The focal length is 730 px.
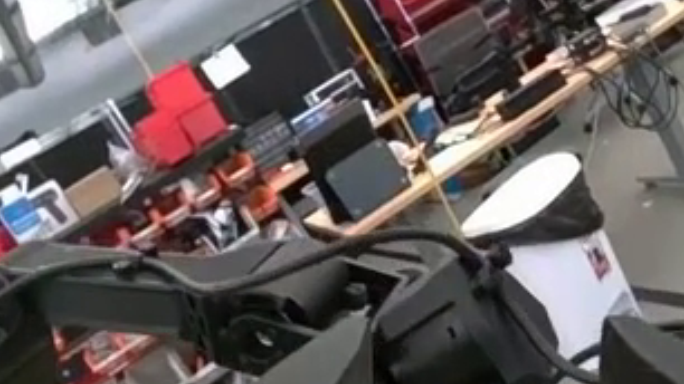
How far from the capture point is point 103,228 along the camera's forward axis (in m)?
2.220

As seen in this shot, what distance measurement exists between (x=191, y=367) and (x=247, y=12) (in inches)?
127.62

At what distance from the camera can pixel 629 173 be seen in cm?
348.5

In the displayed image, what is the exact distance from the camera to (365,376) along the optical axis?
93 millimetres

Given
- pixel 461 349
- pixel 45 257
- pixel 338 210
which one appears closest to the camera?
pixel 461 349

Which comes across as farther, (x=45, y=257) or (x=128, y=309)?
(x=45, y=257)

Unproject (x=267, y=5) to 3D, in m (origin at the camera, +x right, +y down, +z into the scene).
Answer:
(-0.484, -1.253, 4.995)

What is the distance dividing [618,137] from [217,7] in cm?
271.8

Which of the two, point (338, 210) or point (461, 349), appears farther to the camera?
point (338, 210)

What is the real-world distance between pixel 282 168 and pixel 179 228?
536 millimetres

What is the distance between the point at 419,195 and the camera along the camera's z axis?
7.684 feet

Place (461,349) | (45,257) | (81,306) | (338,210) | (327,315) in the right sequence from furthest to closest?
(338,210) → (45,257) → (81,306) → (327,315) → (461,349)

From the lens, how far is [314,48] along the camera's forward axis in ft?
16.465

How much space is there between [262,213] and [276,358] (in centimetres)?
197.9

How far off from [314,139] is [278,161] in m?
0.418

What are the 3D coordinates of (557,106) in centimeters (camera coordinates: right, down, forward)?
(74.6, -29.5, 243.1)

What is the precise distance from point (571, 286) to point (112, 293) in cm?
196.8

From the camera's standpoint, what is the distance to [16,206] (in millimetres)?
2171

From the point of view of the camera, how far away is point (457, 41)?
177.81 inches

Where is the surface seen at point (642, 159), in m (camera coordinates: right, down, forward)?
(1.540, -0.166, 3.554)

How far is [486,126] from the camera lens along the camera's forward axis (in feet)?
8.427

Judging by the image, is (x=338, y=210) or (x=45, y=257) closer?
(x=45, y=257)

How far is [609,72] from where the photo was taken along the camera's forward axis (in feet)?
8.203
